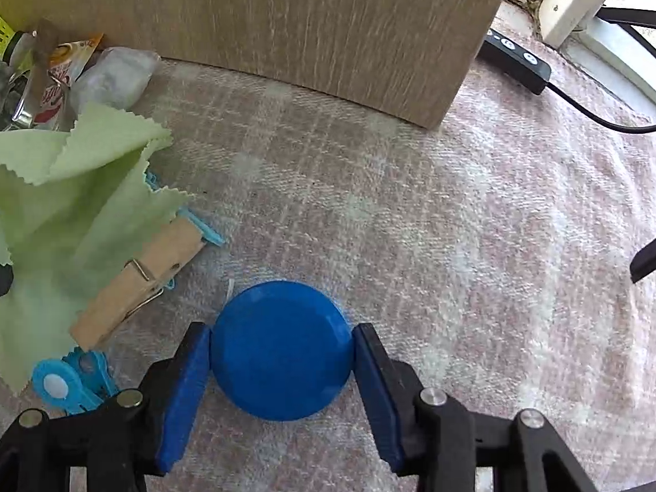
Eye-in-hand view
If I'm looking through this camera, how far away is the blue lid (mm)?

The depth is 101 mm.

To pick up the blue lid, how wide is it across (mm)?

43 mm

